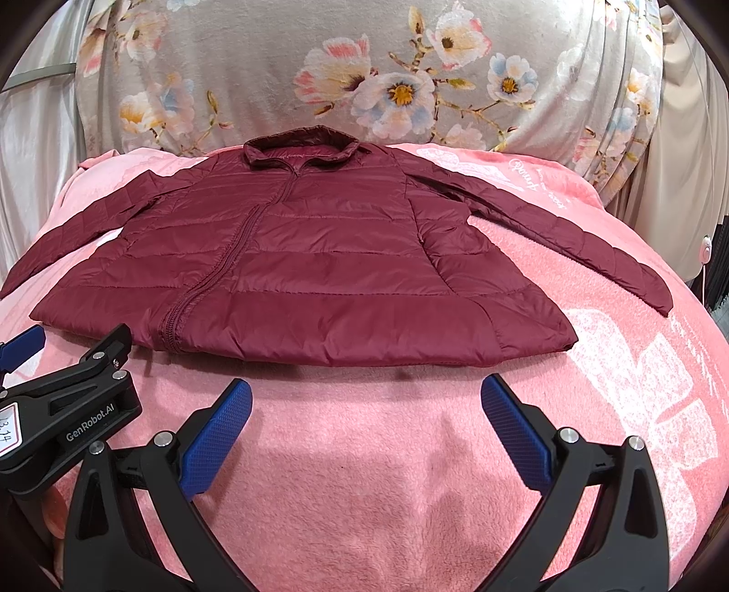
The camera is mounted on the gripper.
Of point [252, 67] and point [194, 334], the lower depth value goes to point [194, 334].
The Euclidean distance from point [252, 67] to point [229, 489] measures 0.732 m.
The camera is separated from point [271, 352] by 0.137 m.
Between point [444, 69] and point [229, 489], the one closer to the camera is point [229, 489].
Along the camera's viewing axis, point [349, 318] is 0.156 m out.
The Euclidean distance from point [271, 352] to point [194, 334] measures 0.047 m.
